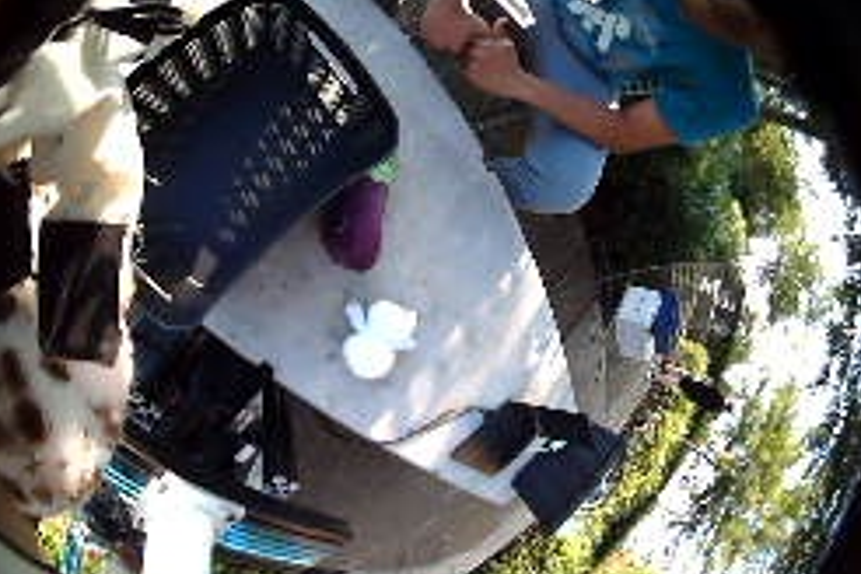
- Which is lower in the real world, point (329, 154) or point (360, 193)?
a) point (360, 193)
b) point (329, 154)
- b
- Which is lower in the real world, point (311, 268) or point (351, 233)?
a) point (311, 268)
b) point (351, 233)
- a
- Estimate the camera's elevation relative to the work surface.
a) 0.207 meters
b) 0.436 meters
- b
